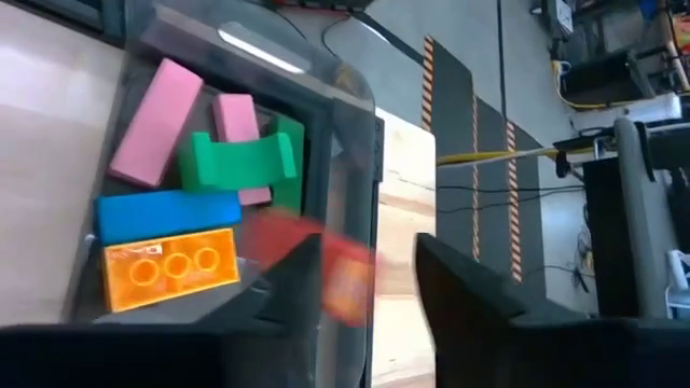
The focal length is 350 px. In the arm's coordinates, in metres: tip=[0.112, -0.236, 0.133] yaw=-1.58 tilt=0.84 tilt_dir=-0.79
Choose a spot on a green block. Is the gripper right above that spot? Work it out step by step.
Green block: at (221, 166)
Spot straight below the gripper: (229, 254)
Gap right in the image ≈ -0.007 m
Gap up in the image ≈ 0.053 m
Image right, in the arm's axes = (cos(yaw), sin(yaw)) = (cos(-1.58), sin(-1.58)) = (-0.009, -1.000)
Image up, in the arm's axes = (-sin(yaw), cos(yaw)) = (1.000, -0.009)
Move = gap right × image right + gap up × image up = -0.007 × (-0.009, -1.000) + 0.053 × (1.000, -0.009) = (0.053, 0.007) m
Target = tip + move = (0.112, -0.236) + (0.053, 0.007) = (0.165, -0.229) m
Distance to move = √(0.053² + 0.007²) = 0.053 m
Lined up (within 0.02 m)? 0.053 ≥ 0.02, so no
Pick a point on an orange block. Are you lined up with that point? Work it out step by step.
Orange block: at (162, 268)
Spot straight below the gripper: (229, 254)
Gap right in the image ≈ -0.035 m
Gap up in the image ≈ -0.008 m
Image right, in the arm's axes = (cos(yaw), sin(yaw)) = (cos(-1.58), sin(-1.58)) = (-0.009, -1.000)
Image up, in the arm's axes = (-sin(yaw), cos(yaw)) = (1.000, -0.009)
Move = gap right × image right + gap up × image up = -0.035 × (-0.009, -1.000) + (-0.008) × (1.000, -0.009) = (-0.008, 0.035) m
Target = tip + move = (0.112, -0.236) + (-0.008, 0.035) = (0.104, -0.201) m
Distance to move = √((-0.008)² + 0.035²) = 0.036 m
Lined up (within 0.02 m)? 0.036 ≥ 0.02, so no
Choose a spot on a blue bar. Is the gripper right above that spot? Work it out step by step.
Blue bar: at (154, 215)
Spot straight below the gripper: (229, 254)
Gap right in the image ≈ -0.041 m
Gap up in the image ≈ 0.021 m
Image right, in the arm's axes = (cos(yaw), sin(yaw)) = (cos(-1.58), sin(-1.58)) = (-0.009, -1.000)
Image up, in the arm's axes = (-sin(yaw), cos(yaw)) = (1.000, -0.009)
Move = gap right × image right + gap up × image up = -0.041 × (-0.009, -1.000) + 0.021 × (1.000, -0.009) = (0.021, 0.041) m
Target = tip + move = (0.112, -0.236) + (0.021, 0.041) = (0.133, -0.195) m
Distance to move = √(0.021² + 0.041²) = 0.046 m
Lined up (within 0.02 m)? 0.046 ≥ 0.02, so no
